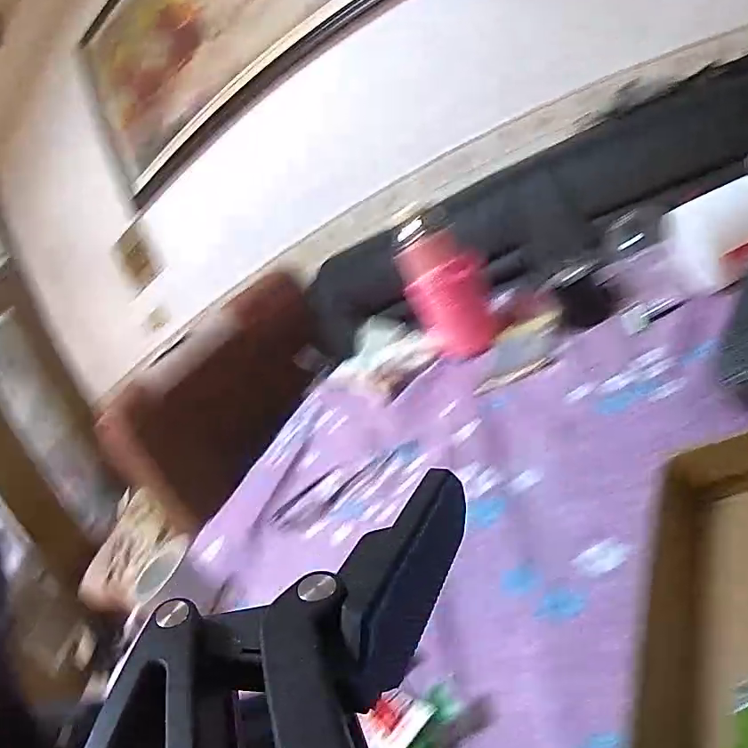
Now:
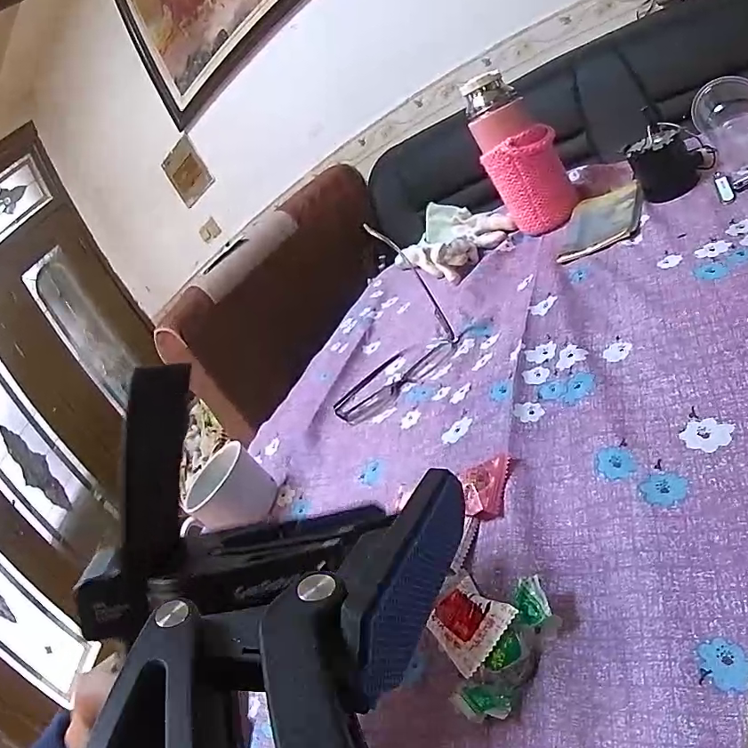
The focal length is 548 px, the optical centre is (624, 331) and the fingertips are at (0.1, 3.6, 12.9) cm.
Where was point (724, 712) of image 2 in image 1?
out of view
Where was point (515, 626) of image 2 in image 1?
[432, 722]
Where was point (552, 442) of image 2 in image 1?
[469, 560]
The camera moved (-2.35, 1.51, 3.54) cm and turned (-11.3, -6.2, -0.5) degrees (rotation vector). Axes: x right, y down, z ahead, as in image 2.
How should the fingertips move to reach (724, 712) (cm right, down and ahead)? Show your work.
Same point in image 1: out of view, so can't triangulate
Depth ≈ 15.8 cm
Right of the camera ≈ 3.5 cm
Down from the camera ≈ 13.6 cm
From the fingertips = (right, down, depth) − fingertips = (3.5, 13.6, 15.8) − (0.1, 3.6, 12.9) = (3.4, 10.0, 2.9) cm
If I closed now, would that point be between the fingertips? no
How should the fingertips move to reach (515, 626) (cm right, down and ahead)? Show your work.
Same point in image 1: (432, 722)
Lens distortion: too large to triangulate
Depth ≈ 21.1 cm
Right of the camera ≈ -4.8 cm
Down from the camera ≈ 12.9 cm
From the fingertips = (right, down, depth) − fingertips = (-4.8, 12.9, 21.1) − (0.1, 3.6, 12.9) = (-4.9, 9.3, 8.2) cm
If I closed now, would that point be between the fingertips? no
